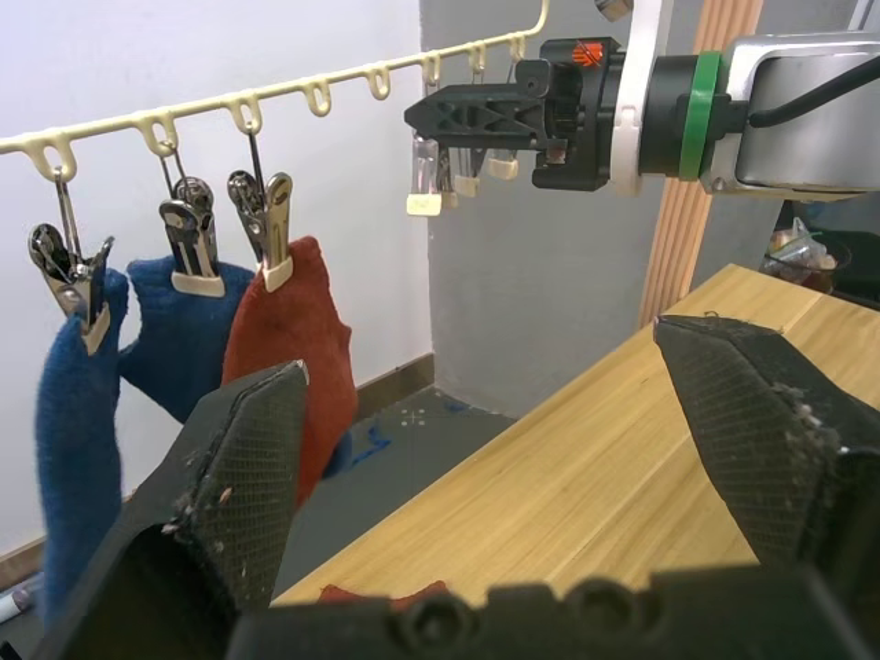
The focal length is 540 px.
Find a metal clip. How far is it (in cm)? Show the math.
Pixel: (261, 205)
Edges: (240, 220), (289, 201)
Apparent size = √((289 − 240)² + (220 − 201)²) = 53 px
Actual size ≈ 2.7 cm
Depth = focal length × actual size / apparent size = 540 × 2.7 / 53 = 27.5 cm
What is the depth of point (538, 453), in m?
0.377
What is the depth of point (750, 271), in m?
0.574
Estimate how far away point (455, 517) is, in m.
0.336
